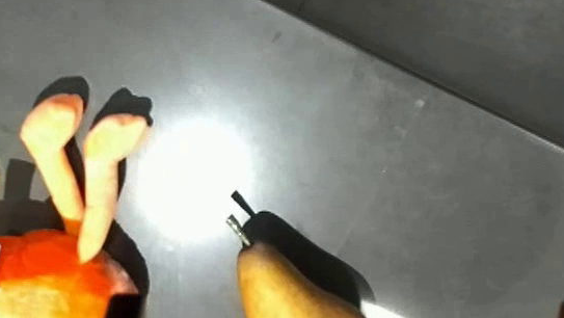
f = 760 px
**Question:** How far is the surface at (379,233) from where the picture was taken? I need it in cm. Format: JSON
**Answer:** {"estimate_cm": 42.7}

**Question:** Between the surface at (309,67) and the surface at (311,7), what's closest to the camera? Format: JSON
**Answer:** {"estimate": "surface at (309,67)"}

**Question:** Can you measure the surface at (429,111) to the surface at (311,7)? I need it in cm. Format: JSON
**Answer:** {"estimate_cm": 94.1}

**Question:** What is the distance between the camera and the surface at (410,193)? I need it in cm. Format: JSON
**Answer:** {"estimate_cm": 42.3}

**Question:** Tell me the distance from the camera to the surface at (290,129). I need it in cm. Format: JSON
**Answer:** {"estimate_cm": 41.2}

